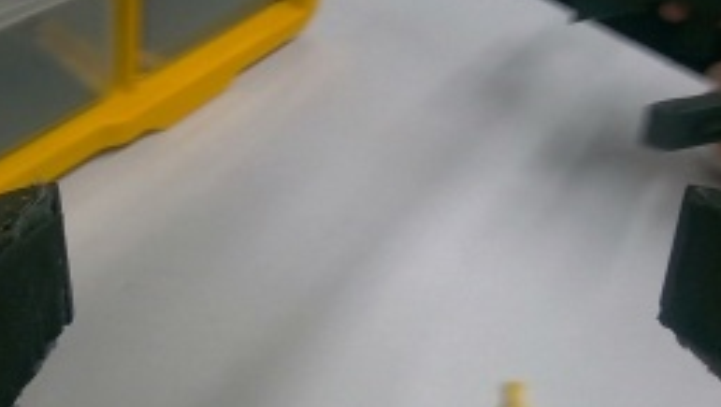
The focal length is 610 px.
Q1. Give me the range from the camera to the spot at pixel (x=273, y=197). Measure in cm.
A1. roughly 28.3 centimeters

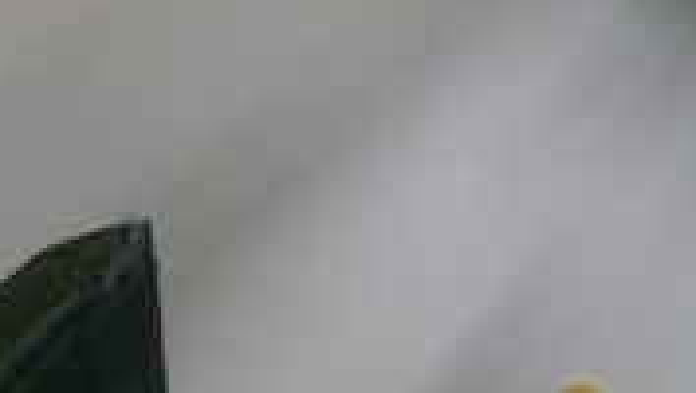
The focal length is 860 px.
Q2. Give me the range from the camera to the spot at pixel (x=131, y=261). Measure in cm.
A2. roughly 8.9 centimeters

